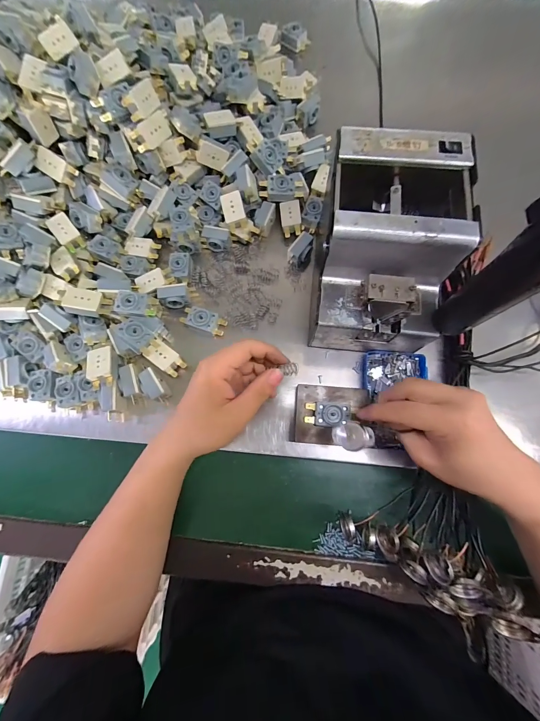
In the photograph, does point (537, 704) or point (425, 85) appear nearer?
point (425, 85)

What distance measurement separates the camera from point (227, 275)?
398 millimetres

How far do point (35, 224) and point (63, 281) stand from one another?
0.091 meters

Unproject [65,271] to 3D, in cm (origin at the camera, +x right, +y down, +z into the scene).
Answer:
(-25.5, -11.1, 35.9)

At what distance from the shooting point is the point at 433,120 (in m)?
0.525

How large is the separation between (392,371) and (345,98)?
0.434 metres

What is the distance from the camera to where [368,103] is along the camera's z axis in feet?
1.442

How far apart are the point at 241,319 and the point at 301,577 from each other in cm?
30.7

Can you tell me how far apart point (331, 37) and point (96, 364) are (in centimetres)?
64.5

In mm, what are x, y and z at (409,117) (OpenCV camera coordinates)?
(265, -462, 547)

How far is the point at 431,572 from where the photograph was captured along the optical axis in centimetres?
26.3

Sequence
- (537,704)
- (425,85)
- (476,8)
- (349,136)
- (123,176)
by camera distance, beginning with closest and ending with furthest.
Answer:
(349,136) < (123,176) < (476,8) < (425,85) < (537,704)

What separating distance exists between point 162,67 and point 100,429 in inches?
18.78

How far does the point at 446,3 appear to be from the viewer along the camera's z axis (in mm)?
431

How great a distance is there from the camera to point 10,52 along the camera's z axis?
1.122 ft

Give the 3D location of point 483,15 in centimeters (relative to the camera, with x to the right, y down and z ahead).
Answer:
(30.7, -49.6, 41.4)

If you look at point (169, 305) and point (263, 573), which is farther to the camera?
point (169, 305)

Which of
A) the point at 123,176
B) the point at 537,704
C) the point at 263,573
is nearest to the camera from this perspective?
the point at 263,573

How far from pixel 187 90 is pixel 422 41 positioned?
412 mm

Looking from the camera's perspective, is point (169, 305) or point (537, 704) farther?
point (537, 704)

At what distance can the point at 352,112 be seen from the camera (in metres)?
0.427

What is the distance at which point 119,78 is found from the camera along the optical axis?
34.2 cm

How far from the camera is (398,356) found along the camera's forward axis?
0.348 metres
